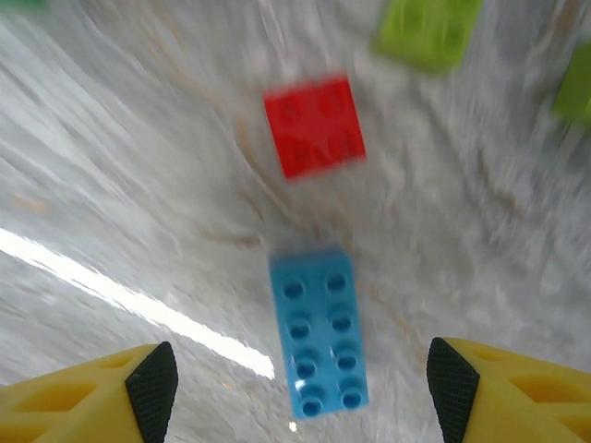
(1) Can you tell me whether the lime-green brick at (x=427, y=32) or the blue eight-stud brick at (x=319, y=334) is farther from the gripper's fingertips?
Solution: the lime-green brick
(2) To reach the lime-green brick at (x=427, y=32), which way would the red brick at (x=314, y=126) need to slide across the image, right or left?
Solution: right
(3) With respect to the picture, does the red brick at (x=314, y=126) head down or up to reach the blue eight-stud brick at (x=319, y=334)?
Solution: down
